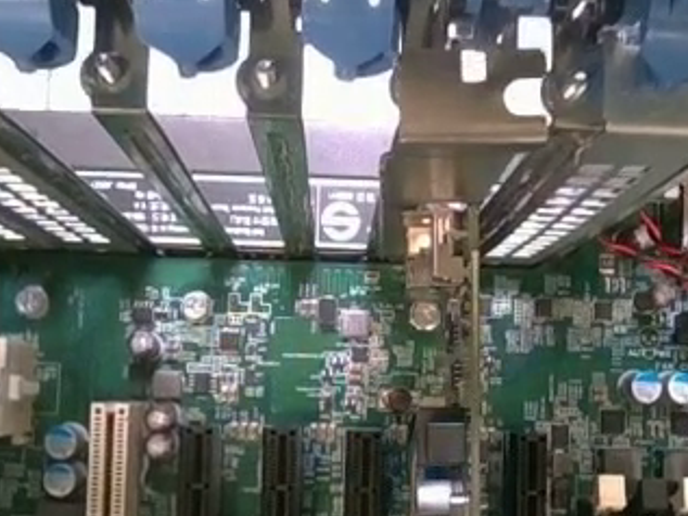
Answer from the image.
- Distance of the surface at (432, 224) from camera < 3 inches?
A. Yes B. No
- B. No
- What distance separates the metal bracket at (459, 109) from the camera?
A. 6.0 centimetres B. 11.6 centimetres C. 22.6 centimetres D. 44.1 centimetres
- B. 11.6 centimetres
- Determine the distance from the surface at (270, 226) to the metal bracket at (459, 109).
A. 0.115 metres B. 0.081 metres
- B. 0.081 metres
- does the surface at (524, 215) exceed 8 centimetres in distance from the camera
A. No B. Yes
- B. Yes
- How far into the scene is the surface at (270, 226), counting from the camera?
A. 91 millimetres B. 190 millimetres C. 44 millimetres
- B. 190 millimetres
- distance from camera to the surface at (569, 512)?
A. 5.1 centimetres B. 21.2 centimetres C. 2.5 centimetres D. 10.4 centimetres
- B. 21.2 centimetres
